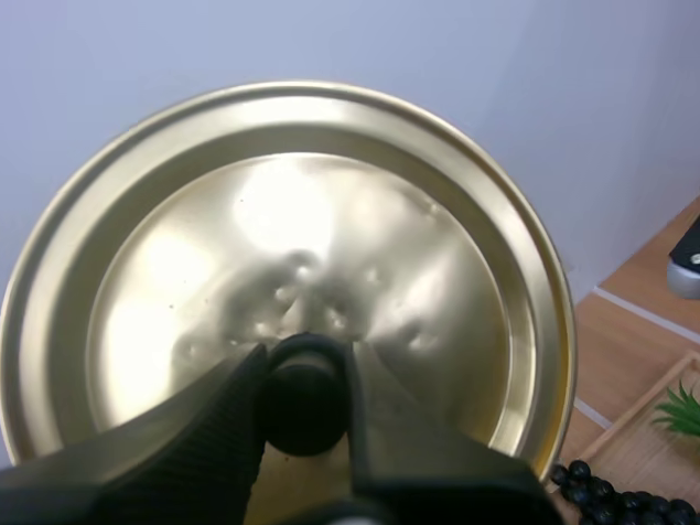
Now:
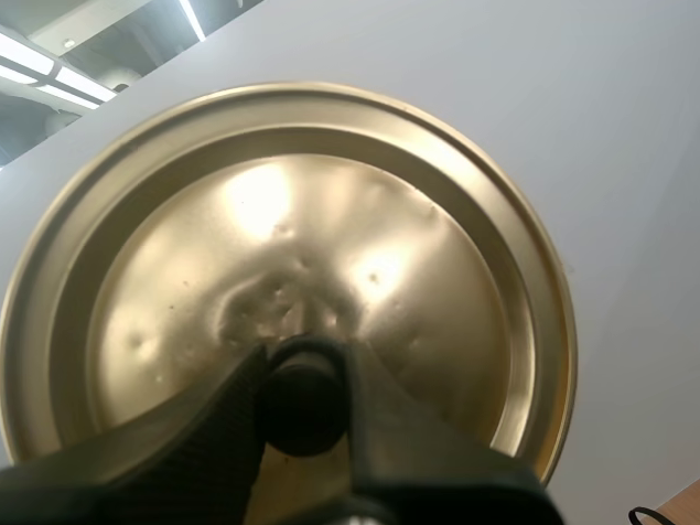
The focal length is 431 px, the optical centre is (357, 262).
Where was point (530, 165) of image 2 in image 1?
out of view
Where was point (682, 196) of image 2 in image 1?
[542, 42]
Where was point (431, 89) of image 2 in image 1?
out of view
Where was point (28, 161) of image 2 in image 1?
out of view
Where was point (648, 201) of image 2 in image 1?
[508, 41]
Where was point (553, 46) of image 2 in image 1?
out of view
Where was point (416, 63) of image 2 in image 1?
out of view
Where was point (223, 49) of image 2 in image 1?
out of view
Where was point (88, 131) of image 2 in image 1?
out of view
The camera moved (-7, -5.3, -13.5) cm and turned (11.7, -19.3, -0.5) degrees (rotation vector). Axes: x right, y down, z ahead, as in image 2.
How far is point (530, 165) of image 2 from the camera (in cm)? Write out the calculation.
In image 1: out of view, so can't triangulate
Depth ≈ 45.0 cm
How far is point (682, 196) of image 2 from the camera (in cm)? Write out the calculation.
In image 1: (542, 42)
Lens distortion: small
Corrected for the turn = (542, 42) rotated by (-11.7, 19.3, 0.5) degrees = (725, 110)
Parallax in y = 110 - 196 = -86 px
Pixels from centre = 110 - 262 = -152 px
Depth = (focal length · move down - pixels from centre · move ahead) / parallax = (431 · (-5.3) - (-152) · (-13.5)) / (-86) = (-2284.3 - 2052) / (-86) = -4336.3 / (-86) = 50.4 cm
